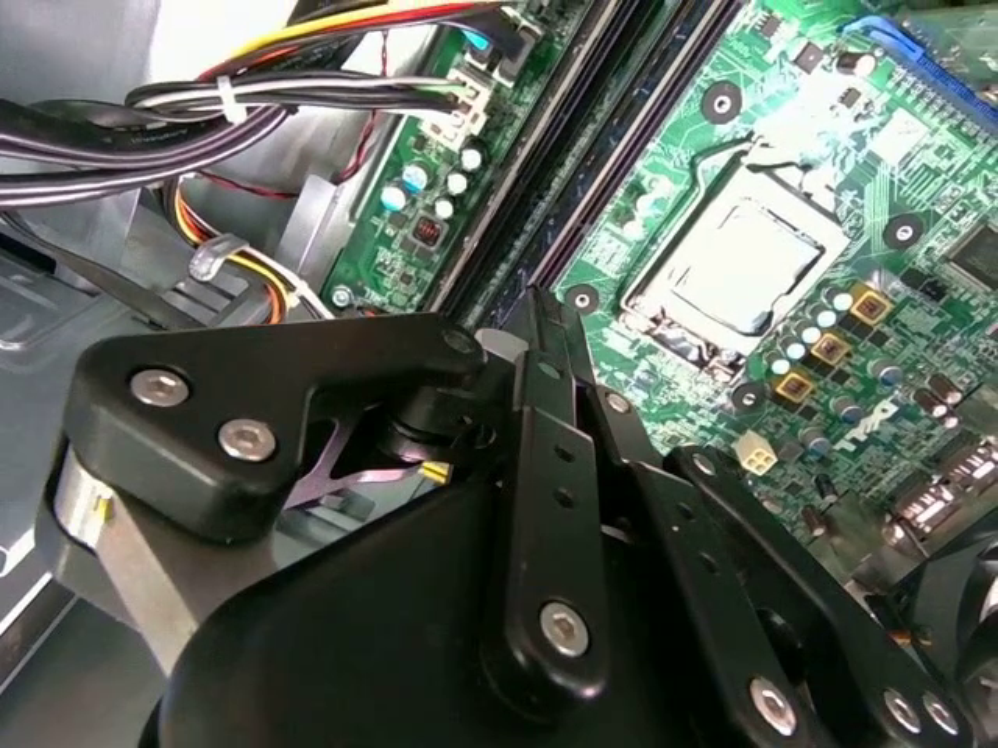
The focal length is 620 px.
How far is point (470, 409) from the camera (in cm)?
11.1
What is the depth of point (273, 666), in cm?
5.3
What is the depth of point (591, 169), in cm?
19.1
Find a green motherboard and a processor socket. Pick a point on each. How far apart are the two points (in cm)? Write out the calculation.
Green motherboard: at (782, 284), depth ≈ 20.6 cm
Processor socket: at (753, 245), depth ≈ 20.0 cm
Difference across the image ≈ 1.7 cm
Depth difference = 20.6 - 20.0 = 0.6 cm
Distance = √(difference across the image² + depth difference²) = √(1.7² + 0.6²) = 1.8 cm
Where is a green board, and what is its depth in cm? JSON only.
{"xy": [895, 155], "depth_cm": 18.9}
